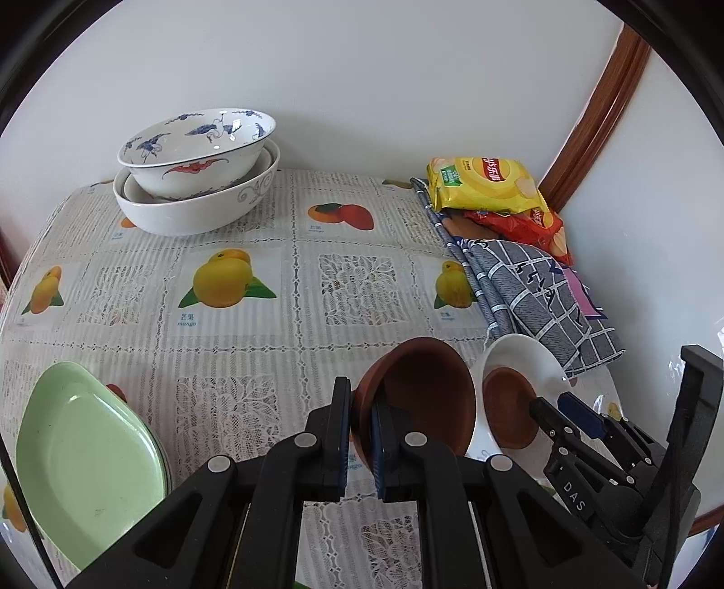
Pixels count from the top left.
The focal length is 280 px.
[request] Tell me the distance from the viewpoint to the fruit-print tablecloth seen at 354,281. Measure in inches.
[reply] 10.7
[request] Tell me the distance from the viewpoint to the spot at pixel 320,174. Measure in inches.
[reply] 15.1
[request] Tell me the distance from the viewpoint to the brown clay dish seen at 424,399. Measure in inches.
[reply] 5.4
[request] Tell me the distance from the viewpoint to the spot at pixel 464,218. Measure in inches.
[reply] 15.5
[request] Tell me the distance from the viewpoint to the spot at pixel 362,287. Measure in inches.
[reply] 10.7
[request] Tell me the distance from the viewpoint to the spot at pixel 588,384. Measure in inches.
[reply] 11.2
